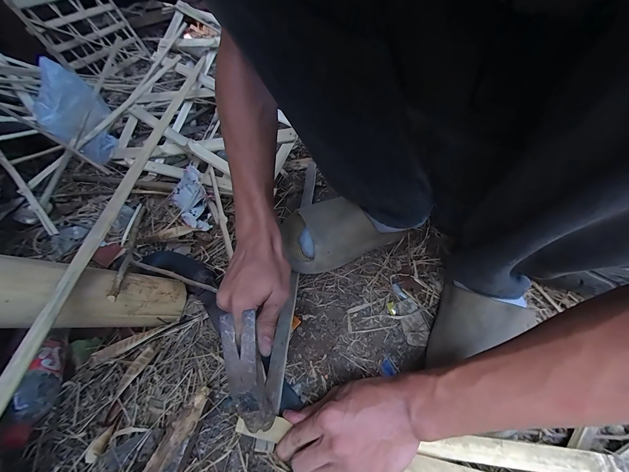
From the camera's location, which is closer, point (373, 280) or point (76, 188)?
point (373, 280)

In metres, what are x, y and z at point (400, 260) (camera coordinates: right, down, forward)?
(0.143, 0.040, 0.453)

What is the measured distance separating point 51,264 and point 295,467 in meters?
0.347

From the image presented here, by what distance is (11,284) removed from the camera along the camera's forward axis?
0.284m

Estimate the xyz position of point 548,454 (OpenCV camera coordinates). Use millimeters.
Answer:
(221, 206, 258)

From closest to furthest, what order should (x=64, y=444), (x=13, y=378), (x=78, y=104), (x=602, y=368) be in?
1. (x=602, y=368)
2. (x=13, y=378)
3. (x=64, y=444)
4. (x=78, y=104)

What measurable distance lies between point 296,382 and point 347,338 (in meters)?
0.084

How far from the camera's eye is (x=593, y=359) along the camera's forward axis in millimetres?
168

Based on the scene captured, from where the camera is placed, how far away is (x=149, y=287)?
399 millimetres

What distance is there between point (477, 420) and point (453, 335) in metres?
0.114

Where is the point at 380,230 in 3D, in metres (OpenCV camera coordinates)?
(0.104, -0.009, 0.430)

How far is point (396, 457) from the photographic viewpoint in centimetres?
25.0

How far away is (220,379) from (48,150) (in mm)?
666

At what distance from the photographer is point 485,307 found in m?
0.314

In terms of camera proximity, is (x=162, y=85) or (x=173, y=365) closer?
(x=173, y=365)

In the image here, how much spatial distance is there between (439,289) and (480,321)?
4.37 inches

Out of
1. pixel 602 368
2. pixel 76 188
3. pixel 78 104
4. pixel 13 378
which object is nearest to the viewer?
pixel 602 368

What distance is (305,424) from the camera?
26.7 centimetres

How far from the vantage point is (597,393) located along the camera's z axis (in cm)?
16.7

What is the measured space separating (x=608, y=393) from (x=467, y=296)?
17.1 cm

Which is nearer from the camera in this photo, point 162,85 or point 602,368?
point 602,368

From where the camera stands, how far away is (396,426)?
253 millimetres

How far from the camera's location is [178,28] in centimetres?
77.1
